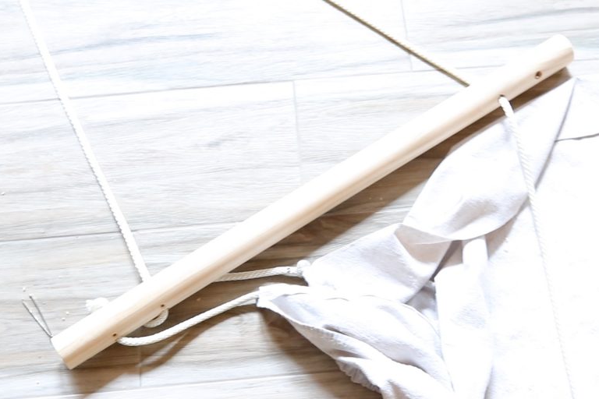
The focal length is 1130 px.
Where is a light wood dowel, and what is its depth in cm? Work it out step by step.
Pixel: (307, 203)
Opposite edges: (60, 351), (567, 44)
Size in pixels = √((567 − 60)² + (351 − 44)²) = 593 px
Real size ≈ 61.6 cm
Depth = focal length × real size ÷ size in pixels = 1130 × 61.6 ÷ 593 = 117.4 cm
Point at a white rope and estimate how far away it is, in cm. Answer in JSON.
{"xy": [540, 248], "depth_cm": 116.7}
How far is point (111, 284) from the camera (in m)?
1.18
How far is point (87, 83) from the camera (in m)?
1.25
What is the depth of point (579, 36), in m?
1.28
